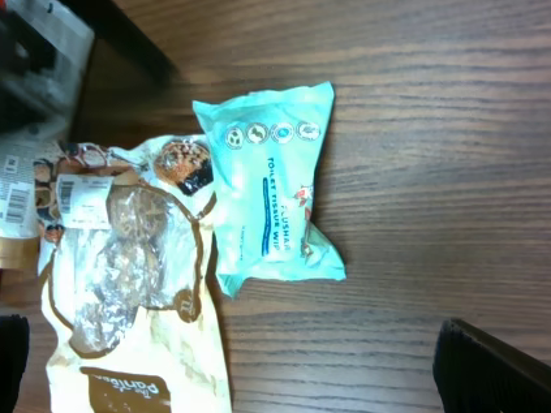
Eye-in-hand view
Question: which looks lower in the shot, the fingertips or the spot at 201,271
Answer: The fingertips are lower in the shot.

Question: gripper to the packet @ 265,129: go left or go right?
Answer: From what I can see, right.

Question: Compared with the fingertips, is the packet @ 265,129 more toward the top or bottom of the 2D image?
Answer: The packet @ 265,129 is closer to the top edge than the fingertips.

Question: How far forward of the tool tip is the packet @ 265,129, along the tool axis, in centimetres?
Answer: The packet @ 265,129: 17.5 centimetres.

